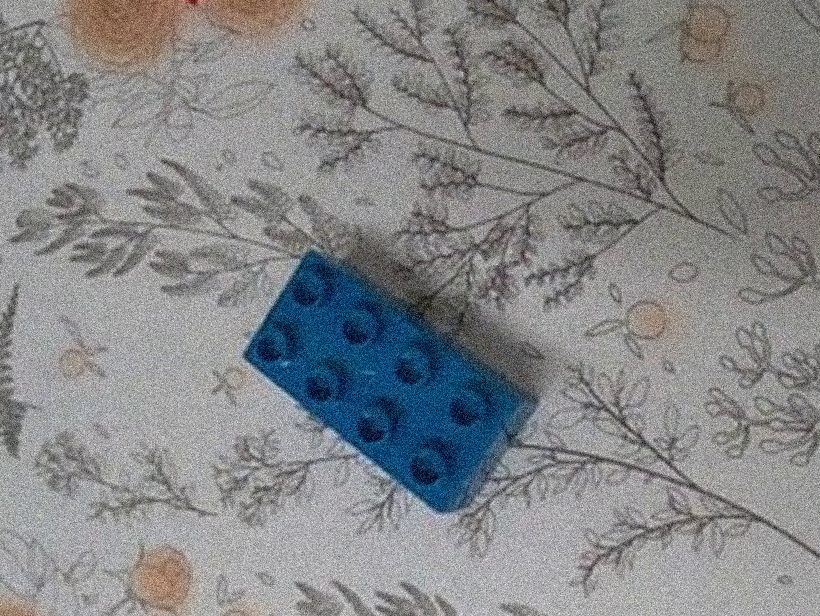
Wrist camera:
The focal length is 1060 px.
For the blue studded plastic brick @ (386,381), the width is 0.033 metres.
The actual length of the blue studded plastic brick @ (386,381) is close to 0.066 metres.
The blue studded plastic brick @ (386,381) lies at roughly 0.245 metres from the camera.
